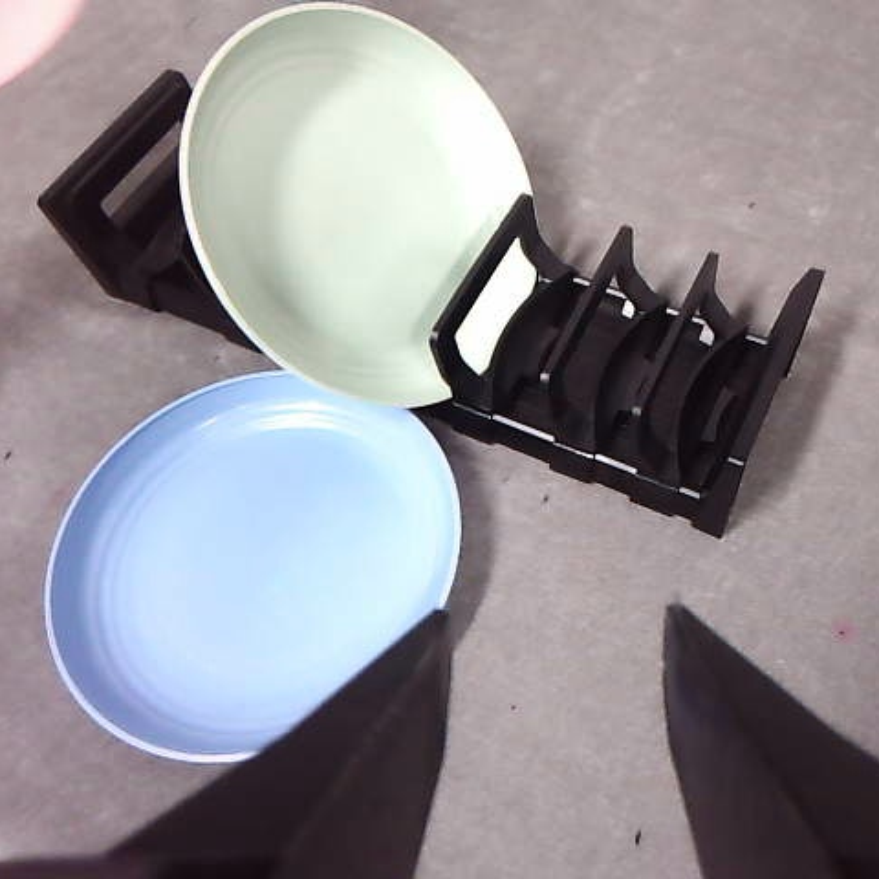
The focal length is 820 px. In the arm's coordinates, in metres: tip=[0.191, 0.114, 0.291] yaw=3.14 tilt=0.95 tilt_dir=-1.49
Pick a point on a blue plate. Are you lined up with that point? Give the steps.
Blue plate: pixel (253, 557)
Spot straight below the gripper: (619, 857)
Offset right in the picture ≈ -0.178 m
Offset up in the picture ≈ 0.134 m
Picture right, in the arm's axes = (cos(yaw), sin(yaw)) = (cos(3.14), sin(3.14)) = (-1.000, 0.002)
Picture up, in the arm's axes = (-sin(yaw), cos(yaw)) = (-0.002, -1.000)
Move = offset right * picture right + offset up * picture up = -0.178 * (-1.000, 0.002) + 0.134 * (-0.002, -1.000) = (0.178, -0.134) m
New position = tip + move = (0.191, 0.114) + (0.178, -0.134) = (0.369, -0.020) m
Distance to move = sqrt(0.178^2 + (-0.134)^2) = 0.223 m
Lined up (within 0.02 m)? 0.223 >= 0.02, so no
